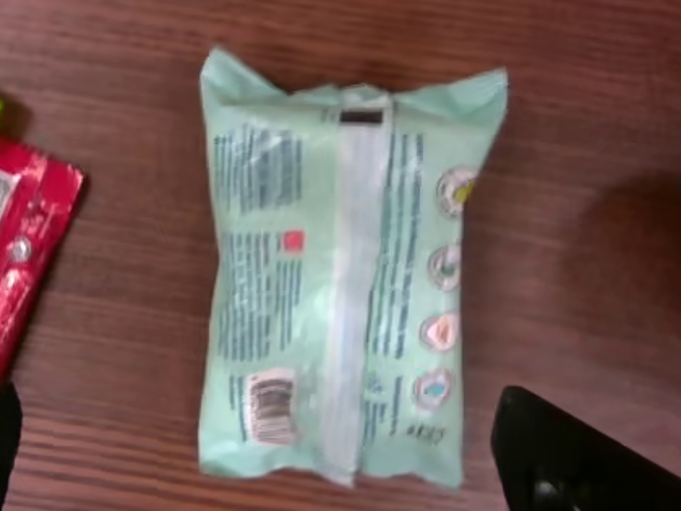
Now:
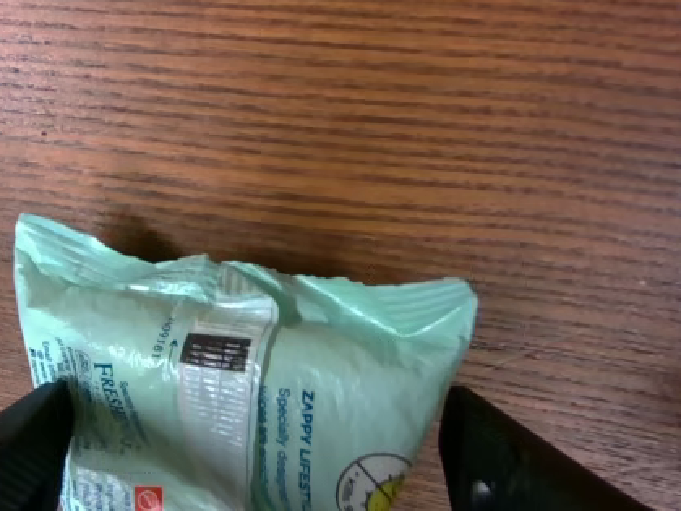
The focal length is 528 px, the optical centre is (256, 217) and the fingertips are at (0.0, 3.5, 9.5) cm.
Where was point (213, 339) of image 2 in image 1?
[358, 113]
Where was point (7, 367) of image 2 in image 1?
[157, 187]
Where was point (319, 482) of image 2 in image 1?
[426, 186]
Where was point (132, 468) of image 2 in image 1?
[282, 219]
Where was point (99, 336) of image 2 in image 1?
[277, 118]
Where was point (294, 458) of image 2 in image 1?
[410, 174]
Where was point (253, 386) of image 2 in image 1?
[388, 133]
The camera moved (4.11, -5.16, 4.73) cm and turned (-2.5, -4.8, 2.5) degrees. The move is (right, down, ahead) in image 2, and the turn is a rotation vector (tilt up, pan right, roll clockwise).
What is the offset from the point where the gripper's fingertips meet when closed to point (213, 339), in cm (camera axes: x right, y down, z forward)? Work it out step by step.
Match in image 1: (358, 113)
Lens distortion: small
Without the rotation = (358, 113) rotated by (2.5, 4.8, -2.5) degrees = (401, 81)
Parallax in y = 81 − 339 = -258 px
Pixels from centre = 81 − 217 = -136 px
Depth = (focal length × move down − pixels from centre × move ahead) ÷ parallax = (528 × (-5.16) − (-136) × 4.73) ÷ (-258) = (-2724.48 − (-643.28)) ÷ (-258) = -2081.2 ÷ (-258) = 8.1 cm
Right of the camera = (x − centre x) × depth ÷ focal length = (213 − 256) × 8.1 ÷ 528 = -0.7 cm
Down from the camera = (y − centre y) × depth ÷ focal length = (339 − 217) × 8.1 ÷ 528 = 1.9 cm
Offset = (right, down, depth) − fingertips = (-0.7, 1.9, 8.1) − (0.0, 3.5, 9.5) = (-0.7, -1.6, -1.4) cm
Is that point where the fingertips would close? no
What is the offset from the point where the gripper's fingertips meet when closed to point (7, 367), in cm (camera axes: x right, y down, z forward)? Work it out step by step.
Match in image 1: (157, 187)
Lens distortion: small
Without the rotation = (157, 187) rotated by (2.5, 4.8, -2.5) degrees = (200, 168)
Parallax in y = 168 − 367 = -199 px
Pixels from centre = 168 − 217 = -49 px
Depth = (focal length × move down − pixels from centre × move ahead) ÷ parallax = (528 × (-5.16) − (-49) × 4.73) ÷ (-199) = (-2724.48 − (-231.77)) ÷ (-199) = -2492.71 ÷ (-199) = 12.5 cm
Right of the camera = (x − centre x) × depth ÷ focal length = (7 − 256) × 12.5 ÷ 528 = -5.9 cm
Down from the camera = (y − centre y) × depth ÷ focal length = (367 − 217) × 12.5 ÷ 528 = 3.6 cm
Offset = (right, down, depth) − fingertips = (-5.9, 3.6, 12.5) − (0.0, 3.5, 9.5) = (-5.9, 0.1, 3.0) cm
Is that point where the fingertips would close? no
